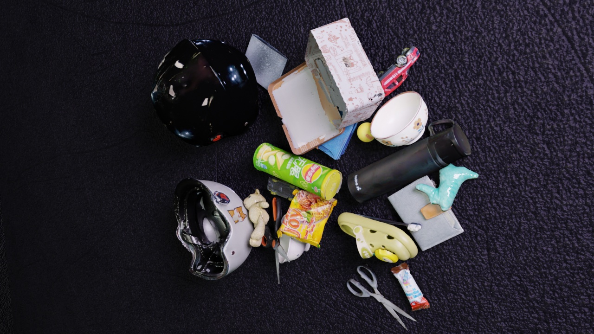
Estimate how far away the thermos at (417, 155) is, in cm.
83.8
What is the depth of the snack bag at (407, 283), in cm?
90.8
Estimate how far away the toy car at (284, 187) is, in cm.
105.3
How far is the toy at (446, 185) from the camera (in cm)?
79.8
